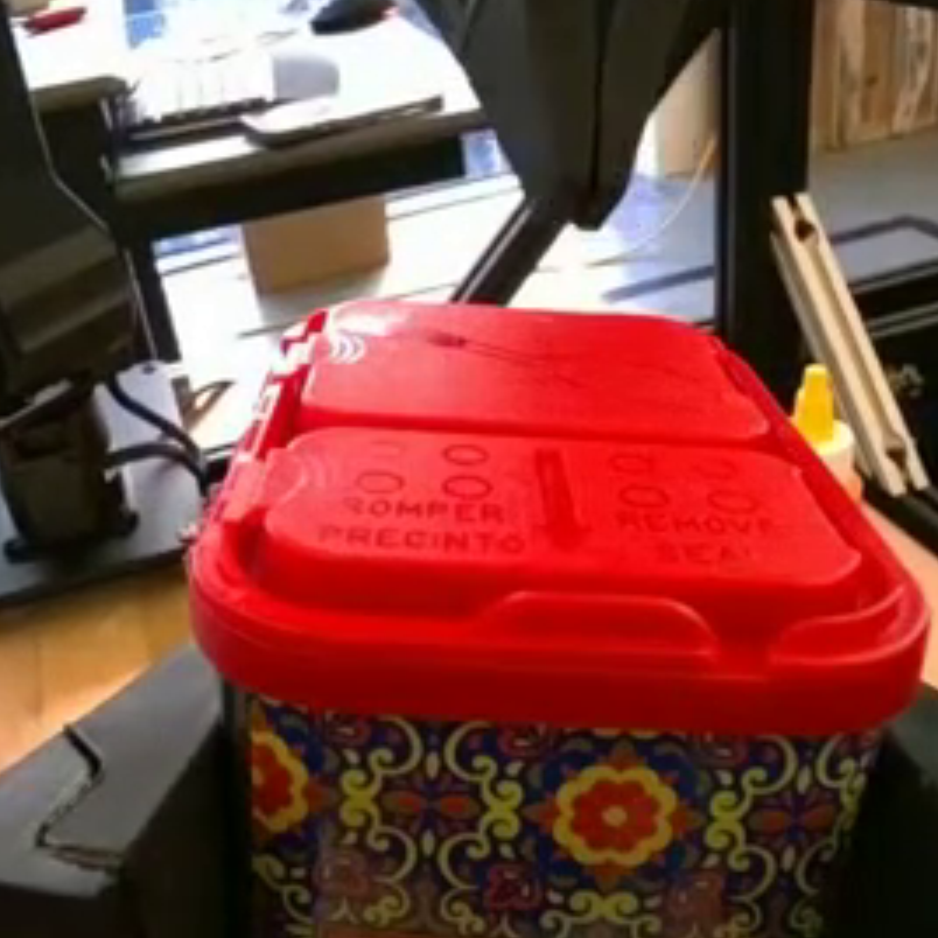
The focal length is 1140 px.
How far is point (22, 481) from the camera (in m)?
0.515
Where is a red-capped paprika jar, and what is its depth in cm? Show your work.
Location: (561, 610)
Opposite edges: (229, 684), (915, 684)
Span in pixels = 915 - 229 = 686 px
Physical span ≈ 4.1 cm
Distance = focal length × physical span / span in pixels = 1140 × 4.1 / 686 = 6.8 cm
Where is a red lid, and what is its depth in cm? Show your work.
Location: (537, 533)
Opposite edges: (218, 499), (875, 536)
Span in pixels = √((875 - 218)² + (536 - 499)²) = 658 px
Physical span ≈ 4.4 cm
Distance = focal length × physical span / span in pixels = 1140 × 4.4 / 658 = 7.6 cm
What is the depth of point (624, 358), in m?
0.099
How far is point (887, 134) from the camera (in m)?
3.468
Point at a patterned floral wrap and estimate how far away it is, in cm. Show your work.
Location: (481, 834)
Opposite edges: (253, 878), (815, 912)
Span in pixels = √((815 - 253)² + (912 - 878)²) = 563 px
Physical span ≈ 3.7 cm
Distance = focal length × physical span / span in pixels = 1140 × 3.7 / 563 = 7.5 cm
